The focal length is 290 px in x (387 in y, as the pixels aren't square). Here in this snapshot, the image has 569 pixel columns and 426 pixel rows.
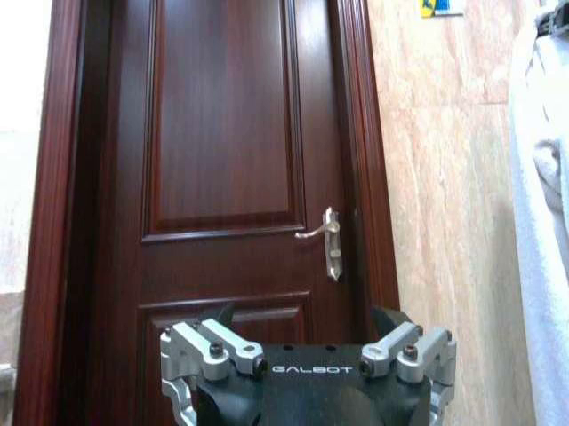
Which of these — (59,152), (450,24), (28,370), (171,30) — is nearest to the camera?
(28,370)

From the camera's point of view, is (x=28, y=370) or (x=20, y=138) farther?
(x=20, y=138)

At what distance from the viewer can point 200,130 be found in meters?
0.838

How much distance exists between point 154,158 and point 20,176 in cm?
30.4

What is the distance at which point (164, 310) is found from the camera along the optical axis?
754 mm

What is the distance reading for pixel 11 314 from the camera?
0.651m

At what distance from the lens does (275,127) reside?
845mm

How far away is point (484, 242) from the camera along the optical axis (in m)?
0.687

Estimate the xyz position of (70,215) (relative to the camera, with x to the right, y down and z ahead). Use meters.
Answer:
(-0.510, 0.001, 0.675)

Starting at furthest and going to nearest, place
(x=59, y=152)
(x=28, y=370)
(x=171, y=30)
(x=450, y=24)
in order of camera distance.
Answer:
(x=171, y=30)
(x=450, y=24)
(x=59, y=152)
(x=28, y=370)

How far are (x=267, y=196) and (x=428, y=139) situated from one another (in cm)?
43.1

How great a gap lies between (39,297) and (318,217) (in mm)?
661

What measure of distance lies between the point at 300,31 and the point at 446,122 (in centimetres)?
47.1

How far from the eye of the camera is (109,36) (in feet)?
2.859

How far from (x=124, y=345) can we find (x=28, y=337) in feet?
0.625

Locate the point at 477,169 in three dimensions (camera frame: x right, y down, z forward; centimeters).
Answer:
(46.7, -8.3, 71.5)

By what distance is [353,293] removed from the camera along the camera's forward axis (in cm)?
75.6

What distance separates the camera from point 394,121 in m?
0.741

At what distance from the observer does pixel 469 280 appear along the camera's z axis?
0.674m

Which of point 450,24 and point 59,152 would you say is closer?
point 59,152

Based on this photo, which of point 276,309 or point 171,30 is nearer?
point 276,309

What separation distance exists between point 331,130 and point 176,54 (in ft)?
1.662

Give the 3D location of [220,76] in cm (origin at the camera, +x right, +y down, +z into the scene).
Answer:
(-20.5, -31.3, 87.8)
